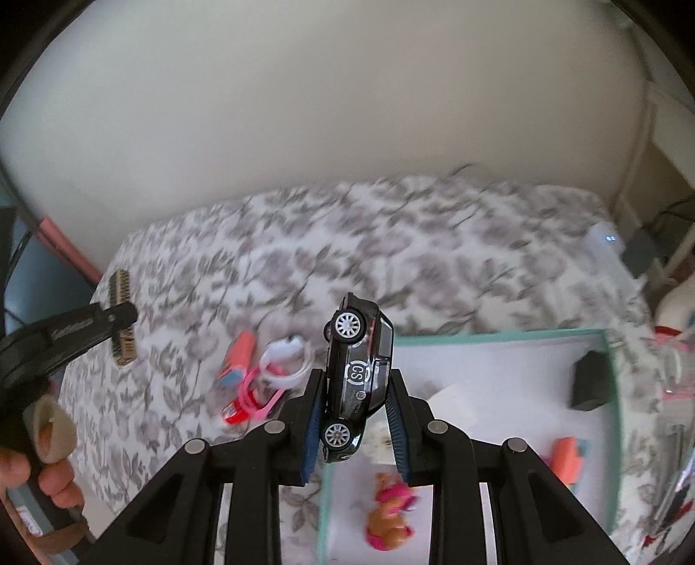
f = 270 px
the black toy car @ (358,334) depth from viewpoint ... 4 in
